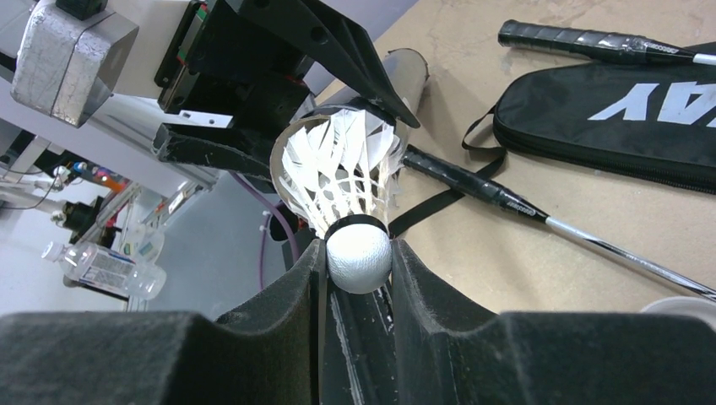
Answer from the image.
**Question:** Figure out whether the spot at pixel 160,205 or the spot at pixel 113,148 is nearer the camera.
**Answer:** the spot at pixel 113,148

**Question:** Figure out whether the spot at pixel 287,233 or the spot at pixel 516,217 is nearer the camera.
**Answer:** the spot at pixel 516,217

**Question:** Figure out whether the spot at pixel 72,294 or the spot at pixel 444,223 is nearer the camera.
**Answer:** the spot at pixel 444,223

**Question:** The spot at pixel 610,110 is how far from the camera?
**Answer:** about 33.6 centimetres

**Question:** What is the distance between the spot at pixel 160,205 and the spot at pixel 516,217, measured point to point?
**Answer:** about 106.0 centimetres

